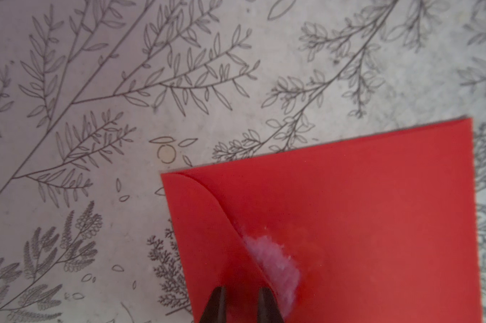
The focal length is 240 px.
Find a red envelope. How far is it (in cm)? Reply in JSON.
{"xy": [364, 207], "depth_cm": 8.2}
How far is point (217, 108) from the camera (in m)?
0.082
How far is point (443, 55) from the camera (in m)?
0.071
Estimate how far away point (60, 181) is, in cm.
9.3
